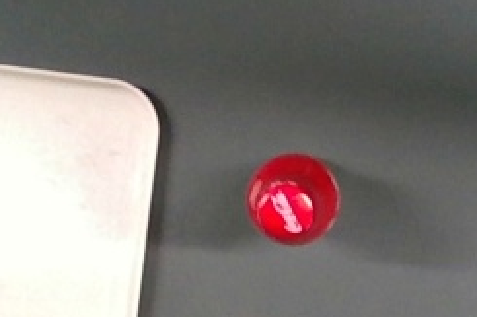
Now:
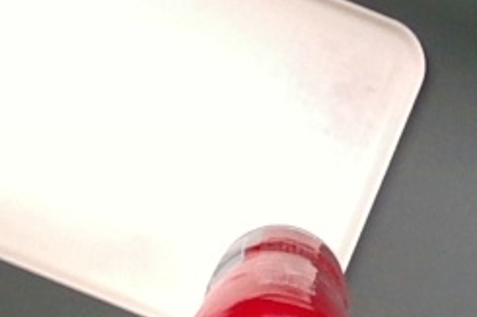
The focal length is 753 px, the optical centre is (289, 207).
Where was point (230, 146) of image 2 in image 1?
out of view
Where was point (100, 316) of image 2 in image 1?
out of view
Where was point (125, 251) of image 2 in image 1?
out of view
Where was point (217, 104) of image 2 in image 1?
out of view
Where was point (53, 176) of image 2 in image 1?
out of view
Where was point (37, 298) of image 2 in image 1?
out of view
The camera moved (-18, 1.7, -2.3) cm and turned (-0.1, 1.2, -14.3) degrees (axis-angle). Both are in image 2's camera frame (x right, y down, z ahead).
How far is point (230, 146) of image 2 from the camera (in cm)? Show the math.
Match in image 1: out of view, so can't triangulate
Estimated depth ≈ 55.3 cm
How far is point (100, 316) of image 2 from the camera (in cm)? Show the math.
Match in image 1: out of view, so can't triangulate
Estimated depth ≈ 56.4 cm
